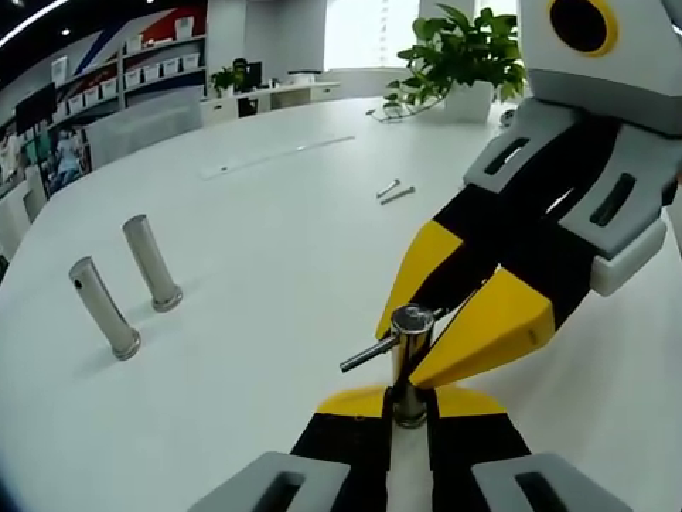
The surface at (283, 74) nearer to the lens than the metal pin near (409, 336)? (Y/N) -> N
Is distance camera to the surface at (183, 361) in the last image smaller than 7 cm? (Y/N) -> N
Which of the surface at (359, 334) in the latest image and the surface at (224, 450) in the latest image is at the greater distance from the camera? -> surface at (359, 334) in the latest image
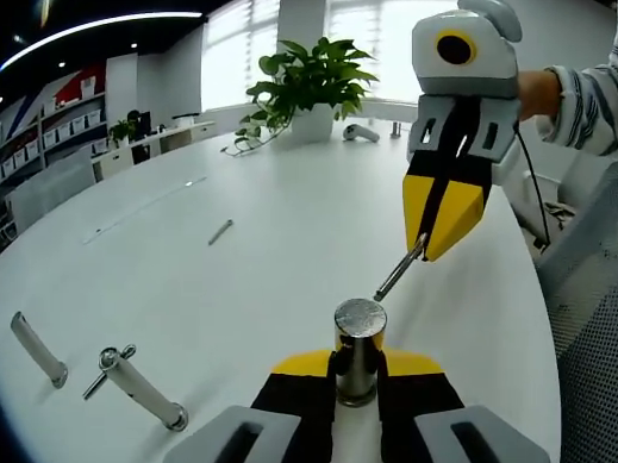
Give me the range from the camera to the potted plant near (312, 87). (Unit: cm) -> 64.2
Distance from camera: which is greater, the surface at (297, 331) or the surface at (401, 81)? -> surface at (401, 81)
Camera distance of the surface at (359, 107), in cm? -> 86.6
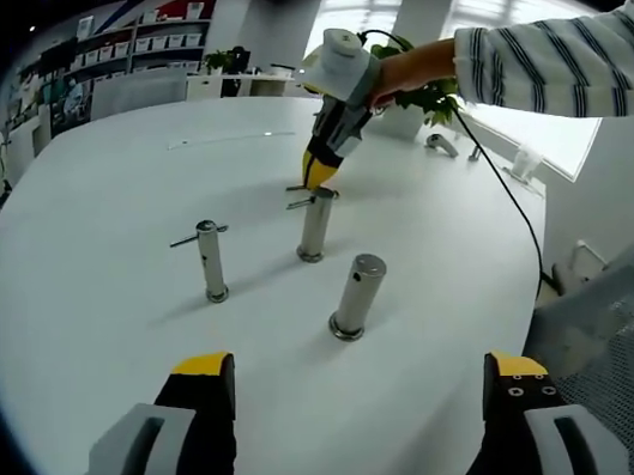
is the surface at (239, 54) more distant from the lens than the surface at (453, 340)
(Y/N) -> Y
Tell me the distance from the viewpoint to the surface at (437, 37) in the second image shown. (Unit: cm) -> 11.0
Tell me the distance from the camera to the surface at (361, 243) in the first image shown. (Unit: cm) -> 23.9
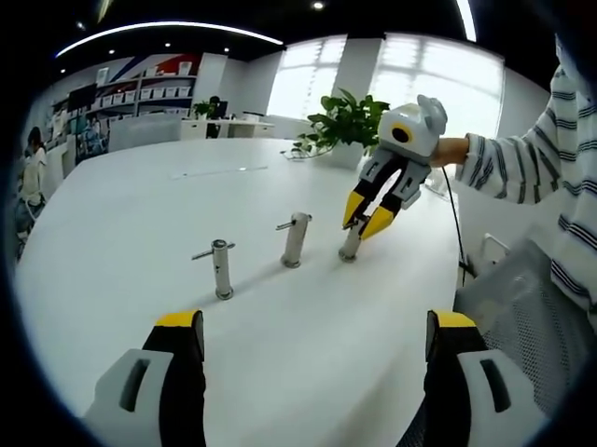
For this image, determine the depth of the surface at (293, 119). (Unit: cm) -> 315.3
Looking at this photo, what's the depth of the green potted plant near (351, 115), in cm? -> 70.3
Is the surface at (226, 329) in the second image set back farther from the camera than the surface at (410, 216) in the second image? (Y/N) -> Y
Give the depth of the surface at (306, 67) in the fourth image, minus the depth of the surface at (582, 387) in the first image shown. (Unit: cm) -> 257.3
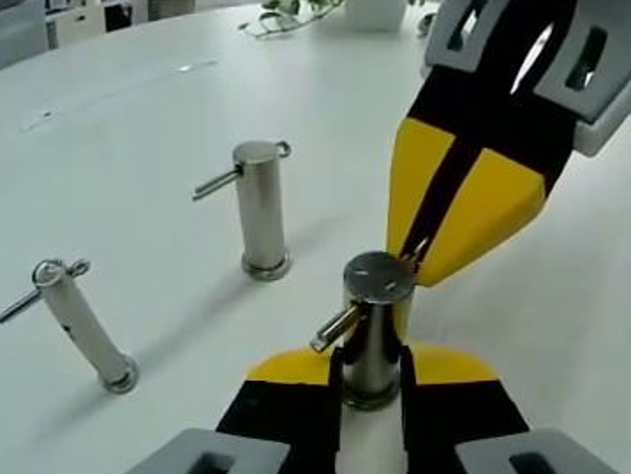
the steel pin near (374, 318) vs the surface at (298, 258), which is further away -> surface at (298, 258)
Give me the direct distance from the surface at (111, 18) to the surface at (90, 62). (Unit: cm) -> 310.8
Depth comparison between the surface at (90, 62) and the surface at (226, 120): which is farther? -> surface at (90, 62)
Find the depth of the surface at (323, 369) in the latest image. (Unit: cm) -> 9.6
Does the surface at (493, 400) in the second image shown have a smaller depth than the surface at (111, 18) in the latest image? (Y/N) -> Y
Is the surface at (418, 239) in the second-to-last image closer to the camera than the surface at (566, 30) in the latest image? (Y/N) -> N
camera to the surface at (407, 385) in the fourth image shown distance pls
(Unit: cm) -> 12.3
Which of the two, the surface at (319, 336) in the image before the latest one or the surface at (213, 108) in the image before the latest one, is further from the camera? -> surface at (213, 108) in the image before the latest one
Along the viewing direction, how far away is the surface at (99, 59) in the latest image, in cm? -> 55.5
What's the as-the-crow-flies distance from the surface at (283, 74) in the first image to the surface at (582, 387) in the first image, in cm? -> 523.1
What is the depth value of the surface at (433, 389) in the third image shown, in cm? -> 14.1
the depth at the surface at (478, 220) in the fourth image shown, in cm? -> 167.5
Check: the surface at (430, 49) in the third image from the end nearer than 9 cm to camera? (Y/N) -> N
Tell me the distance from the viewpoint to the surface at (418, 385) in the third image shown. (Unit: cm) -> 14.3
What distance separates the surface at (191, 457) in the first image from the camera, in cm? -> 10.5
